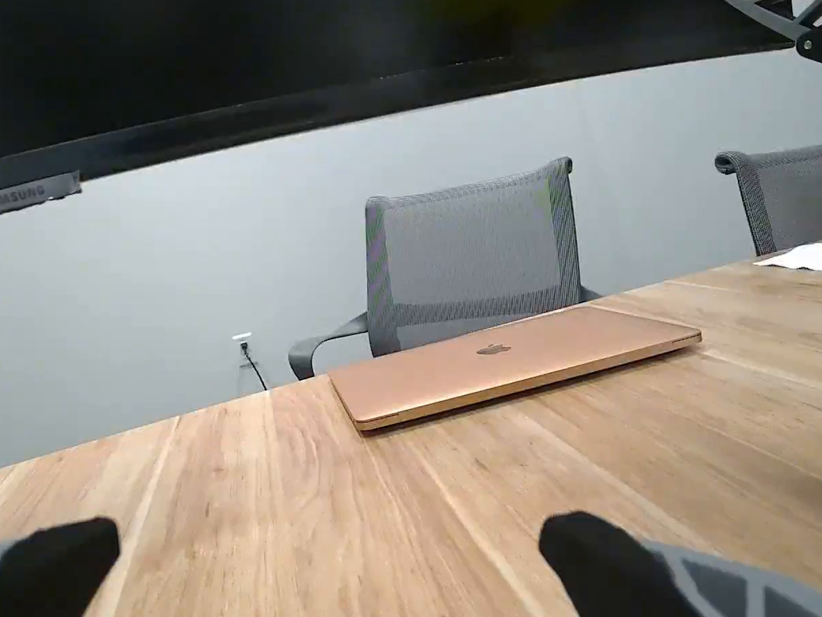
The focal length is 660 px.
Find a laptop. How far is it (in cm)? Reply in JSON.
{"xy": [551, 361], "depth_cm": 54.7}
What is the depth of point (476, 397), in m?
0.52
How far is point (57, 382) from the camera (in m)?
2.41
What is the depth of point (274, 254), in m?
2.48
